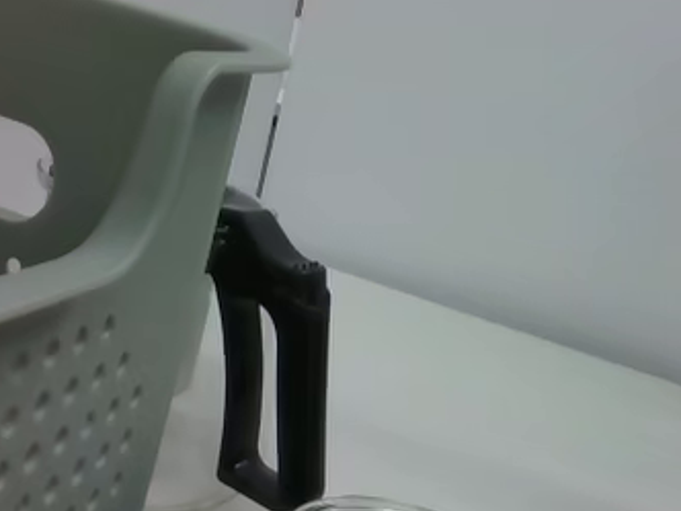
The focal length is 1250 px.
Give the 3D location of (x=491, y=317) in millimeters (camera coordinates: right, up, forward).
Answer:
(105, -43, 868)

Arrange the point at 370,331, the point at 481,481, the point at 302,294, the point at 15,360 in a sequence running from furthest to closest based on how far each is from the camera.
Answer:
the point at 370,331, the point at 481,481, the point at 302,294, the point at 15,360

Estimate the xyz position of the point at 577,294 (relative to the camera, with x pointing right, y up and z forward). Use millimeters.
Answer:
(162, -27, 845)

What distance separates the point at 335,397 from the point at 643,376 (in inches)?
10.15

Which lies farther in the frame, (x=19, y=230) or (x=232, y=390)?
(x=232, y=390)

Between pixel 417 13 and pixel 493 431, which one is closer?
pixel 493 431

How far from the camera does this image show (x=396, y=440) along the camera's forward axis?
1.996ft

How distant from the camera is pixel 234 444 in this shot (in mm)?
468

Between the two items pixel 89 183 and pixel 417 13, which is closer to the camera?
pixel 89 183

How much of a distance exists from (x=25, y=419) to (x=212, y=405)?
36.6 cm

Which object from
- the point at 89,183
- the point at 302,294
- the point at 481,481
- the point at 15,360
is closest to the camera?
the point at 15,360

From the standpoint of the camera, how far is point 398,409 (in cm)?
65.0

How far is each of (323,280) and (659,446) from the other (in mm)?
315

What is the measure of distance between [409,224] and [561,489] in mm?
315

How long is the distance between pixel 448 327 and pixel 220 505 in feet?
1.124

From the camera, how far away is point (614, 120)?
0.816m

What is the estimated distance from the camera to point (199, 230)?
276 mm

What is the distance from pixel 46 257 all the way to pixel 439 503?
27.1cm

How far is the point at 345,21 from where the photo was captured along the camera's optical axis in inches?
34.05

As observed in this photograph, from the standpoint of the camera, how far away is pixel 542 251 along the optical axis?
84.8 cm

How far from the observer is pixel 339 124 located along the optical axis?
880 mm

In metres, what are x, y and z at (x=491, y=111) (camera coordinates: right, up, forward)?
(0.102, 0.097, 0.842)

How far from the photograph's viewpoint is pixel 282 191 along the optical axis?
35.60 inches
